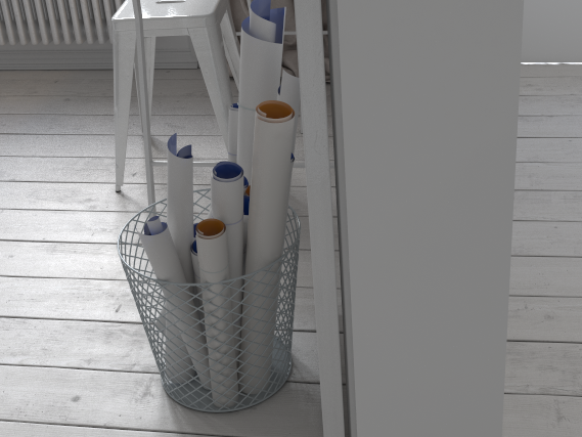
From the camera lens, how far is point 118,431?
1877mm

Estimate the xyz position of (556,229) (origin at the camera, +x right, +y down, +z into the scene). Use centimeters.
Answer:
(71, 3, 242)

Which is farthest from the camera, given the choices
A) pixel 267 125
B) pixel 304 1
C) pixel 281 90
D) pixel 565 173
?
pixel 565 173

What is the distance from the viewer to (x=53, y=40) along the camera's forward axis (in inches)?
141

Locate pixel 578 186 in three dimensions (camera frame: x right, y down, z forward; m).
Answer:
(0.83, -0.09, 2.61)

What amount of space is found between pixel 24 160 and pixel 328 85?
3.76 feet

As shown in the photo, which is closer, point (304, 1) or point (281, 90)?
point (304, 1)

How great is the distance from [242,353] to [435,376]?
23.3 inches

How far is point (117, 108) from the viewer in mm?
2661

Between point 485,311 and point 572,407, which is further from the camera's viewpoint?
point 572,407

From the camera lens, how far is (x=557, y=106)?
3.09 metres

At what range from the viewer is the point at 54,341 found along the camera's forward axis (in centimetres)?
215

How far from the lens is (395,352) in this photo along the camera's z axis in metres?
1.38

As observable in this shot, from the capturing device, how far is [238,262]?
5.73ft

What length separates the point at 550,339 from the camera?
2.03 meters

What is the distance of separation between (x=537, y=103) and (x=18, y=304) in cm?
185

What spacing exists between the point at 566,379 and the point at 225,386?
27.9 inches

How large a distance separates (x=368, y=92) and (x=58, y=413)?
3.69 feet

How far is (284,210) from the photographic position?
1.69 m

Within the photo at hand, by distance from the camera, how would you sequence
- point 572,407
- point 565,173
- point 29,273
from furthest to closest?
point 565,173
point 29,273
point 572,407

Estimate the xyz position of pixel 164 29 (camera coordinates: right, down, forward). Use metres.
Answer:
(-0.36, -0.54, 2.55)

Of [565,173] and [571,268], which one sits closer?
[571,268]

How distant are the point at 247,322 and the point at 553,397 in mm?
649
